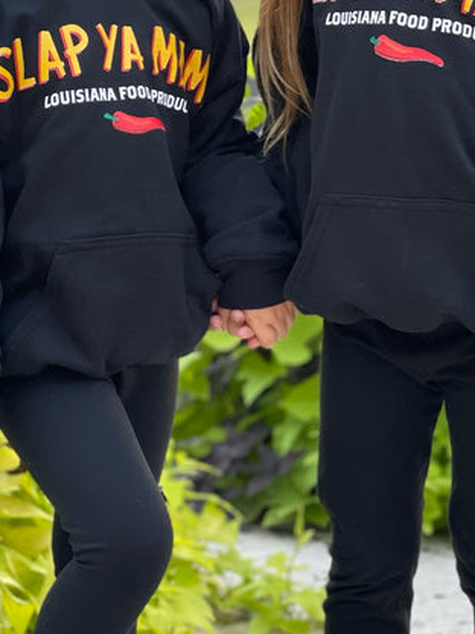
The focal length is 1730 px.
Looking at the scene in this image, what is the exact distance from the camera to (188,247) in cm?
241

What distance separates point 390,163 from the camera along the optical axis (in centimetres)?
230

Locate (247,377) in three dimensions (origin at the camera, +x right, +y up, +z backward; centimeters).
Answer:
(3, -16, -448)

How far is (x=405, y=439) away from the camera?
2.48m

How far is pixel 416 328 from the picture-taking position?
2.31 m

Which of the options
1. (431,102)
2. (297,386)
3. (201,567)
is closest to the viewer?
(431,102)

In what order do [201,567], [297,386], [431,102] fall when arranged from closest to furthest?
[431,102]
[201,567]
[297,386]

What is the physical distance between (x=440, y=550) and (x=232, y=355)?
2.50ft

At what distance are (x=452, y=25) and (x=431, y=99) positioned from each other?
0.10 meters

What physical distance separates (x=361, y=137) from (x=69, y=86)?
40cm

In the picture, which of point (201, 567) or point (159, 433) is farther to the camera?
point (201, 567)

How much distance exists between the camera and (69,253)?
90.8 inches

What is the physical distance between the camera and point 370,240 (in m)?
2.32

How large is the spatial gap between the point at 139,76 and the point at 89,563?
2.17 ft

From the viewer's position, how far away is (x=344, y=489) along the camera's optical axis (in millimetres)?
2493

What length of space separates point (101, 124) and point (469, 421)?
2.14 feet

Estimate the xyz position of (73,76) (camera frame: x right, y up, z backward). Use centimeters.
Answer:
(-22, 32, -231)

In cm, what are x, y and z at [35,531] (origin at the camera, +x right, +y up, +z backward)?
(-35, -37, -304)

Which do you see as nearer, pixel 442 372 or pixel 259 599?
pixel 442 372

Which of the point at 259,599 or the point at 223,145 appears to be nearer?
the point at 223,145

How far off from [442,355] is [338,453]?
0.22 m

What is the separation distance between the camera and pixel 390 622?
254cm

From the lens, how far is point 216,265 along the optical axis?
2443 mm
